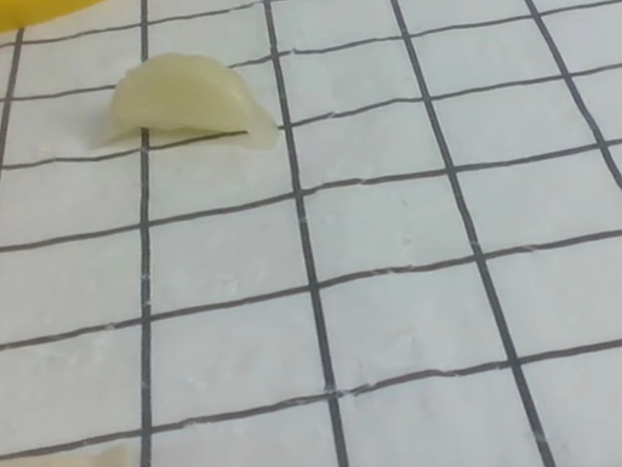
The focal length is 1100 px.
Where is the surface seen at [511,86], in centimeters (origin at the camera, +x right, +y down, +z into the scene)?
(6.6, -4.9, 36.2)

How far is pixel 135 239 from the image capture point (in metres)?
0.334

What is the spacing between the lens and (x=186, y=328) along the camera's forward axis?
30.4 cm

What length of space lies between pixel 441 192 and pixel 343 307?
0.174ft

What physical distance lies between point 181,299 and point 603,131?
13.9cm

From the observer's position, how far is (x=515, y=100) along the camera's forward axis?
35.6cm

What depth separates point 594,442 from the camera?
25.5 cm

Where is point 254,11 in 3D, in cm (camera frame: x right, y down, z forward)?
(-2.1, -8.4, 42.0)

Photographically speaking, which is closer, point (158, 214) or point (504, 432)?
point (504, 432)

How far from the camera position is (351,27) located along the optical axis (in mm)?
401

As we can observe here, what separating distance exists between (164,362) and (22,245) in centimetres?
7.2

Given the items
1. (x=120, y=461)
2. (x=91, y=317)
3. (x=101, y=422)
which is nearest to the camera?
(x=120, y=461)

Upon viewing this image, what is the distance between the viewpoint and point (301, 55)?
1.292ft

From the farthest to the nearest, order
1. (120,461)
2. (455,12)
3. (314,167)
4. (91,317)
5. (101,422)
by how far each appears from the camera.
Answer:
(455,12), (314,167), (91,317), (101,422), (120,461)

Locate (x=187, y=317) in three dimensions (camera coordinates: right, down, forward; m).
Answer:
(-0.034, 0.023, 0.307)

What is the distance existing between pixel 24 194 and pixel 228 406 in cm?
11.9

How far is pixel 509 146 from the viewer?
339 millimetres

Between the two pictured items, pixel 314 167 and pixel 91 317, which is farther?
pixel 314 167

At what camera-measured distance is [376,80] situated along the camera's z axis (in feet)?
1.232

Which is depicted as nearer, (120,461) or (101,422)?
(120,461)

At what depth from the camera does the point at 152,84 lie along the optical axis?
0.356m

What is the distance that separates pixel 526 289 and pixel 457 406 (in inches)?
1.70
